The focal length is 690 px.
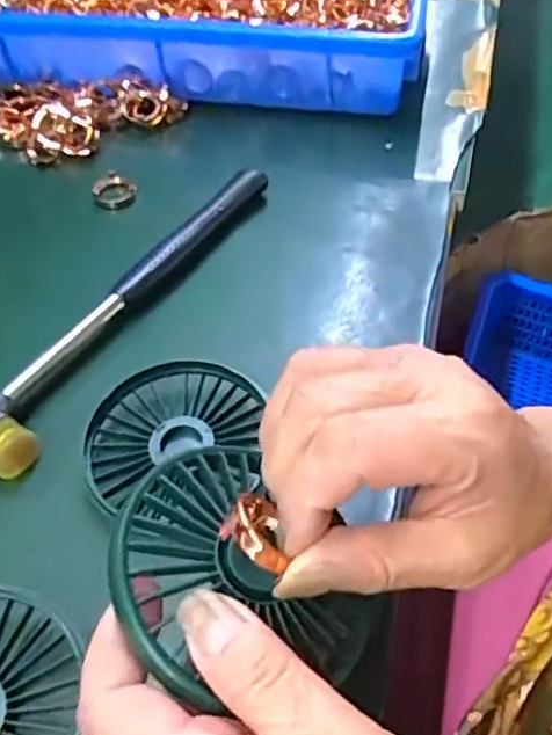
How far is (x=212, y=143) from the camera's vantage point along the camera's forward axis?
49.5 centimetres

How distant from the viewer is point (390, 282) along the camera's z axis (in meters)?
0.388

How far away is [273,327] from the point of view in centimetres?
37.0

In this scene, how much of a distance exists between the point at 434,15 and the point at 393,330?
38.3cm

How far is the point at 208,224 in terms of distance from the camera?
40.5cm

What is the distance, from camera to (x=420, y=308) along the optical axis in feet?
1.218

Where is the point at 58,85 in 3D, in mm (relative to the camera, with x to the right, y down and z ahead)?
(-163, -212, 520)

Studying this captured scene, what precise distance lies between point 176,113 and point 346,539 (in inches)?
15.40

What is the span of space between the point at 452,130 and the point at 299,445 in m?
0.356

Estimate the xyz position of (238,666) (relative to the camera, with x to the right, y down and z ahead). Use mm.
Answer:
(-10, 78, 180)

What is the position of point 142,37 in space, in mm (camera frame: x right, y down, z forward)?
(-92, -228, 475)

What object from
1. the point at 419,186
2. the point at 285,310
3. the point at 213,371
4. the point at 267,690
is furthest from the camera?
the point at 419,186

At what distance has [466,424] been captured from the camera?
7.73 inches

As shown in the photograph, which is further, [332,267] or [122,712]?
[332,267]

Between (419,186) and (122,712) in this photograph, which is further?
(419,186)

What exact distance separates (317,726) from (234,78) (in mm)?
437

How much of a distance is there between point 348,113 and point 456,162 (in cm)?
9.0

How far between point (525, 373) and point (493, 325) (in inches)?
3.56

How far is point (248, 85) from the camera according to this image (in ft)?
1.617

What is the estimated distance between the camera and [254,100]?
0.502 meters

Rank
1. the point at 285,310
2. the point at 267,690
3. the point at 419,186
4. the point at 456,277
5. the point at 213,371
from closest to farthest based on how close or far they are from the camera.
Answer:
the point at 267,690
the point at 213,371
the point at 285,310
the point at 419,186
the point at 456,277

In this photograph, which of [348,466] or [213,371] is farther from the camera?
[213,371]

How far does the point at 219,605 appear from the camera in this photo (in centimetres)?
19.4
